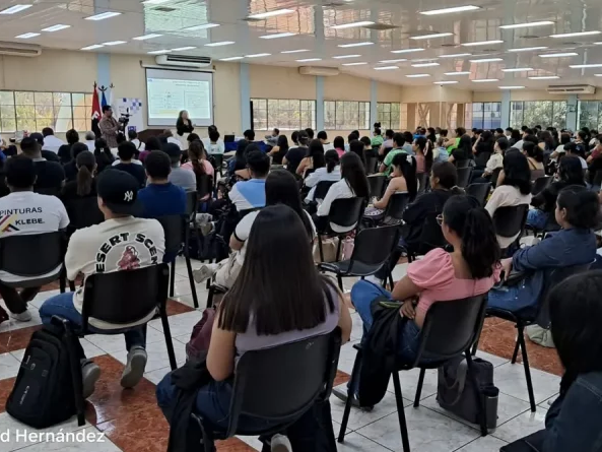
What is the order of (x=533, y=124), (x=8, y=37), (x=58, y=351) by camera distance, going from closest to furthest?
(x=58, y=351), (x=8, y=37), (x=533, y=124)

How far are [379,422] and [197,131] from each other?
1564 centimetres

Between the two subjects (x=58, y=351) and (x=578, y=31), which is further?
(x=578, y=31)

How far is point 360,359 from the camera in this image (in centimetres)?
253

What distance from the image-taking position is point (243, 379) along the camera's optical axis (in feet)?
5.89

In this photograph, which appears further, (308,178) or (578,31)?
(578,31)

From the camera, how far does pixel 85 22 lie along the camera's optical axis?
33.4ft

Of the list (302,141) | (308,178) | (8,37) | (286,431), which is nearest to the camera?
(286,431)

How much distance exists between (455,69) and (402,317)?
1586 cm

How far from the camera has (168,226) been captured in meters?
4.05

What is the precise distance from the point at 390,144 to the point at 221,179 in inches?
147

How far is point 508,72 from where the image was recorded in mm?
17331

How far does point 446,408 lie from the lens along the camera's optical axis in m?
2.86

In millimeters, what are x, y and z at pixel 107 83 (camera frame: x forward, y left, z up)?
(15499, 4783, 3515)

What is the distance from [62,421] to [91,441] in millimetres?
235

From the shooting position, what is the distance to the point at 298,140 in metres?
9.54

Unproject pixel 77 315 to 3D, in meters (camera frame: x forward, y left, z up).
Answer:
(2.85, 1.01, -0.40)

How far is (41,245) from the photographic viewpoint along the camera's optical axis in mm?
3505

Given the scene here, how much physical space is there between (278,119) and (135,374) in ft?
55.8

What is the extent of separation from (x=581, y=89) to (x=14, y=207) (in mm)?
21485

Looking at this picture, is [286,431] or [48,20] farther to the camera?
[48,20]

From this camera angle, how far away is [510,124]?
969 inches

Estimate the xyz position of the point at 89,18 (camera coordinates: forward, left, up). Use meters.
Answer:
(9.74, 3.27, 3.21)
